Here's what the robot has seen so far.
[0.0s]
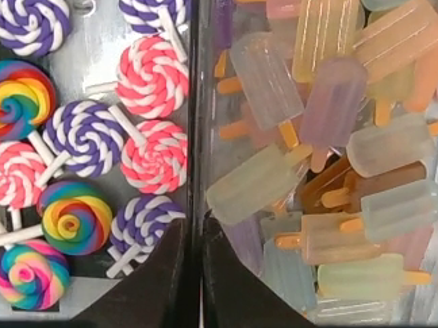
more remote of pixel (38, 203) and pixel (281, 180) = Pixel (38, 203)
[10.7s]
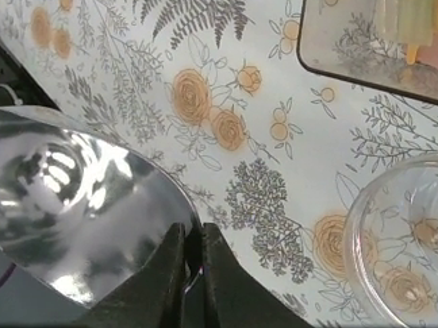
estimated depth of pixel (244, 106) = 0.342m
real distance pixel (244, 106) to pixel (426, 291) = 0.152m
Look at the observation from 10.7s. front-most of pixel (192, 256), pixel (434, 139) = Pixel (192, 256)
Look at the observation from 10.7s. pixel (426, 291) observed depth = 0.279m
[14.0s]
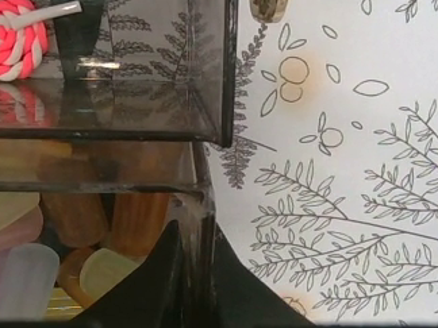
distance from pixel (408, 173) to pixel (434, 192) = 0.012m
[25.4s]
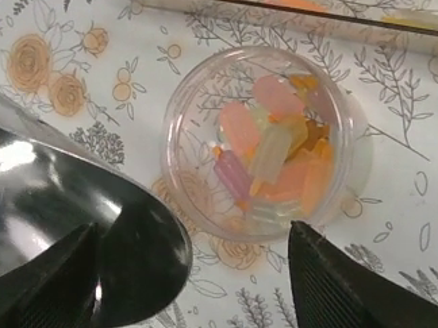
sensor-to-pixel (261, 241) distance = 0.277m
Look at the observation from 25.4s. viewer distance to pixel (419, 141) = 0.248m
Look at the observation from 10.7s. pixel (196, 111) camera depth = 0.374m
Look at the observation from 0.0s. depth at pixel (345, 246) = 0.161m
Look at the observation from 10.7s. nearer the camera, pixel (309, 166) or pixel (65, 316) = Pixel (309, 166)
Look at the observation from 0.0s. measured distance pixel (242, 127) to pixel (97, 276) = 0.084m
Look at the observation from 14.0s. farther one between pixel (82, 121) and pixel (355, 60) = Pixel (355, 60)
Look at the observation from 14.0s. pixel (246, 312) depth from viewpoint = 0.084m
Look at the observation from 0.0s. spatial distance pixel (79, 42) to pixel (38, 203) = 0.057m
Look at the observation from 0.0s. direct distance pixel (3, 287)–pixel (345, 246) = 0.120m
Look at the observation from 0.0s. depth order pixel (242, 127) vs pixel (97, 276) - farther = Pixel (97, 276)
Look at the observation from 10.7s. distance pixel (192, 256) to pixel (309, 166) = 0.212m
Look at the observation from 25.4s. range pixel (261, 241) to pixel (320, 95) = 0.080m
